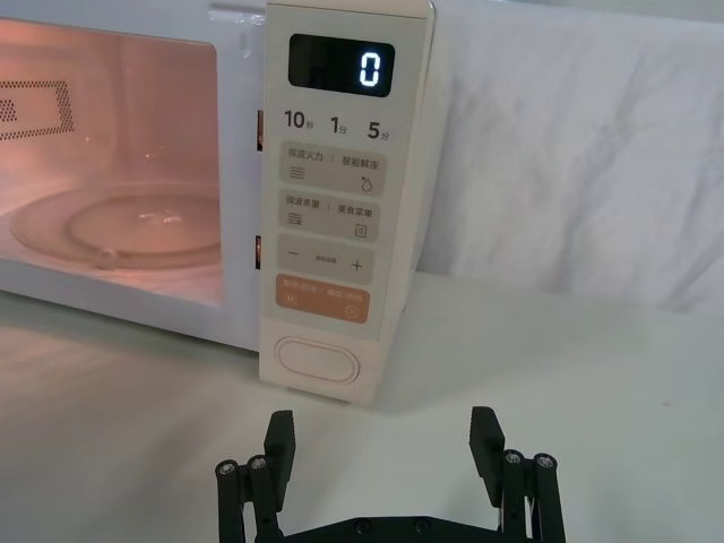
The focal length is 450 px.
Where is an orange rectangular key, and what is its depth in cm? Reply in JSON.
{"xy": [325, 299], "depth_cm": 27.1}
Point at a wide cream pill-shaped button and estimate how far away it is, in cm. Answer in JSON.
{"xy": [318, 362], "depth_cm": 29.2}
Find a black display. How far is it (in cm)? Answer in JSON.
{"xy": [341, 63], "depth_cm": 21.6}
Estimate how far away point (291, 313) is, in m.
0.281
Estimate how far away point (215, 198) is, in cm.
53.7
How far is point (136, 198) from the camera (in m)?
0.513
